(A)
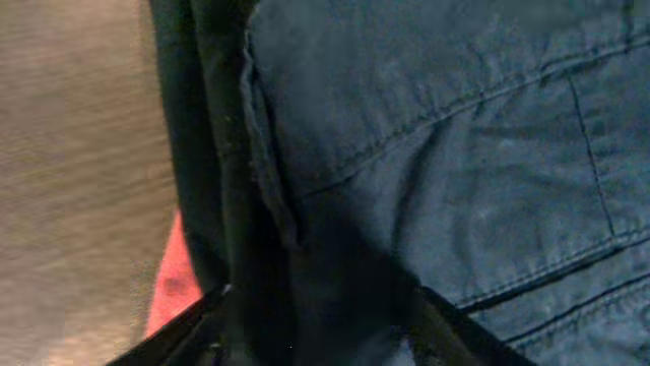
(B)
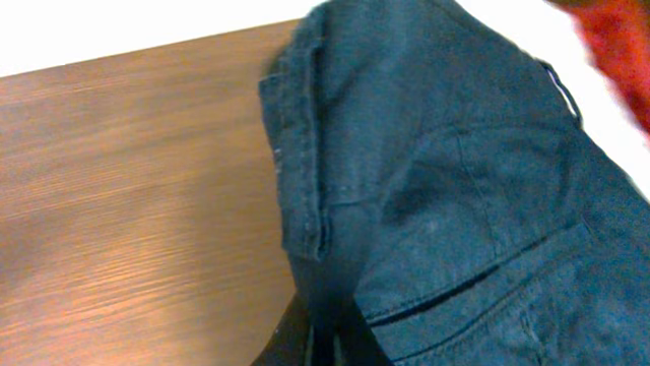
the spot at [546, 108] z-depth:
295 mm
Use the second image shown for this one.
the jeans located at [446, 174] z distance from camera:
274 mm
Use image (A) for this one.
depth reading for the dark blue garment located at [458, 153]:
97 mm
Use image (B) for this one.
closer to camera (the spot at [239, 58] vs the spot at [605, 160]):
The spot at [605, 160]
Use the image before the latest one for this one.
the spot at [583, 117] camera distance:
102 mm
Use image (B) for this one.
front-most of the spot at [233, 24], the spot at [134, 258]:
The spot at [134, 258]
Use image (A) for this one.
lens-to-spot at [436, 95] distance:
95 mm
